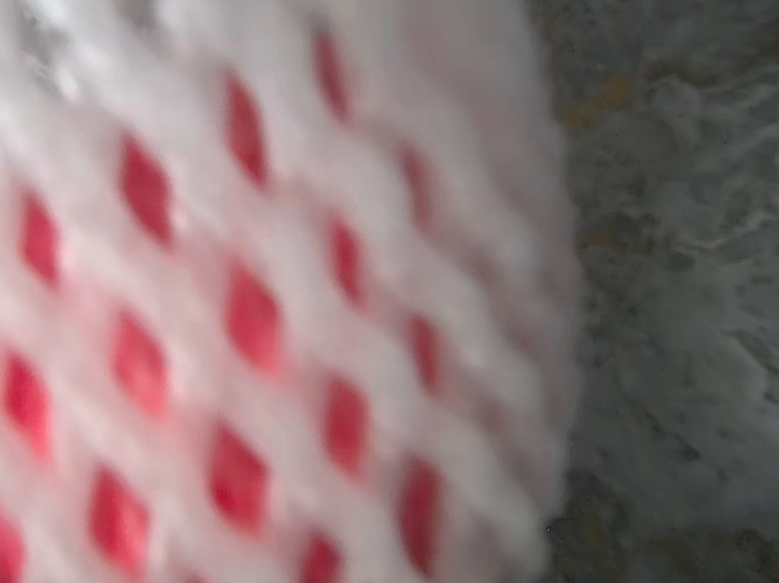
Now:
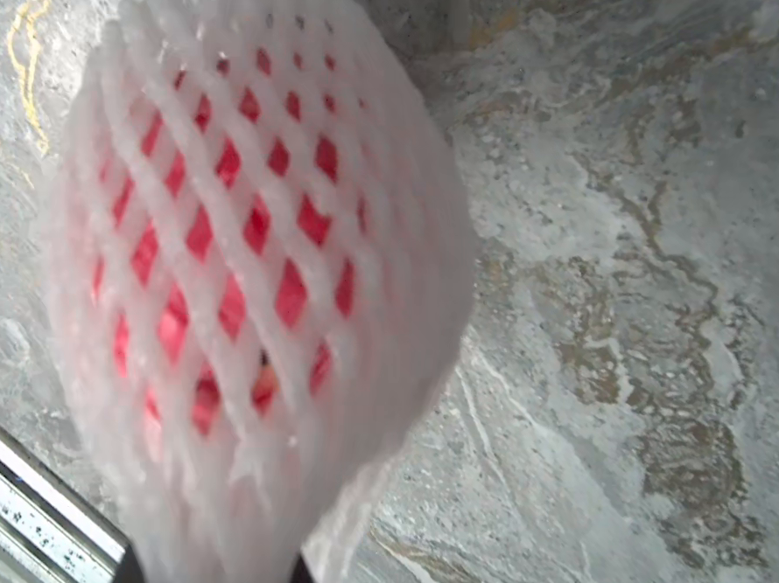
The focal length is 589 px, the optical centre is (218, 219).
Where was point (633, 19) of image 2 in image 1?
out of view
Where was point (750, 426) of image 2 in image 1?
out of view
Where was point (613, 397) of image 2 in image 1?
out of view
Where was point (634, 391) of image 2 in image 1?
out of view
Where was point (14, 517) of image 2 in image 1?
out of view
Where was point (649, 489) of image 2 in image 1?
out of view
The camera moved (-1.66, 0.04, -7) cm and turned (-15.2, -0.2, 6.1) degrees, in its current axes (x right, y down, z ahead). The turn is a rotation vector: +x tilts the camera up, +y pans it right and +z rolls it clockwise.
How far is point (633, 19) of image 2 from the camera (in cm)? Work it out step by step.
Match in image 1: out of view, so can't triangulate
Depth ≈ 14.5 cm
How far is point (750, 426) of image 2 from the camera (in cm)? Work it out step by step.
Match in image 1: out of view, so can't triangulate
Depth ≈ 17.4 cm
